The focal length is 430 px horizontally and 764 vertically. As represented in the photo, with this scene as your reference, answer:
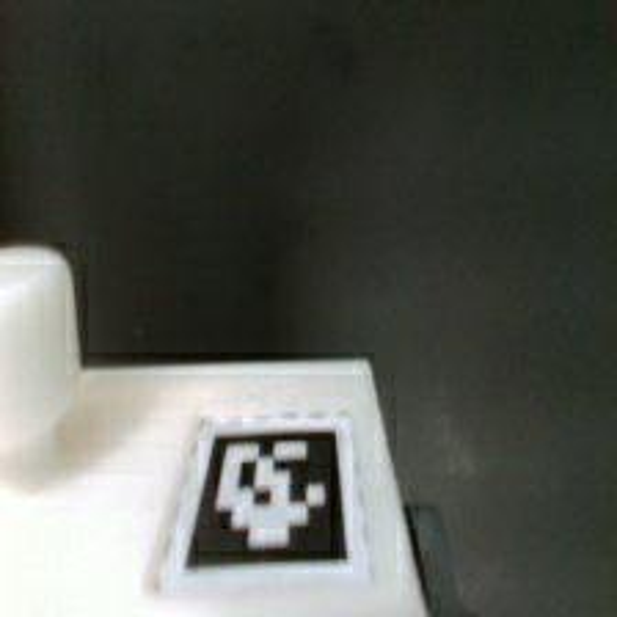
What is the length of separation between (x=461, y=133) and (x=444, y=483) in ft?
0.21

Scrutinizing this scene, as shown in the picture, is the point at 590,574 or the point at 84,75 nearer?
the point at 84,75

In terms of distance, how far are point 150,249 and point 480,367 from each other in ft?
0.35

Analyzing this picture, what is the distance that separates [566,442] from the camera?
14.7 cm

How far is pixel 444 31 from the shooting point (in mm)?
123

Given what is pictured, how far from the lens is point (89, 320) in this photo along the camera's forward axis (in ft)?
0.44

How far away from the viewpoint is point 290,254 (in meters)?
0.13

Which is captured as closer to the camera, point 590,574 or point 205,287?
point 205,287

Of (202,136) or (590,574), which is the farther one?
(590,574)

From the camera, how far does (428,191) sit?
5.16 inches

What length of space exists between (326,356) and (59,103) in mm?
88

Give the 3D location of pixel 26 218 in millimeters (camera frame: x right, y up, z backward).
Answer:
(-84, 14, -128)

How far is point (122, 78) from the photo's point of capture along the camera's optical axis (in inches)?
4.82

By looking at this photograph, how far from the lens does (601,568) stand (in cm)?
15.7

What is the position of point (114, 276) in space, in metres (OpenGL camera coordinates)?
(-0.060, 0.005, -0.132)

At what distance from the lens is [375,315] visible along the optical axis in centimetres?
13.7

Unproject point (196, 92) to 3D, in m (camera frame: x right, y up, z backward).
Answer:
(-0.033, 0.034, -0.124)

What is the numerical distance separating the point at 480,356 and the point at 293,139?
72 millimetres

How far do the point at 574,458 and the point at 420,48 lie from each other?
95mm

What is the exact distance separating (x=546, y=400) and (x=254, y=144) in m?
0.10

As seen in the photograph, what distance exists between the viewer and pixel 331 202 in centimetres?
13.1
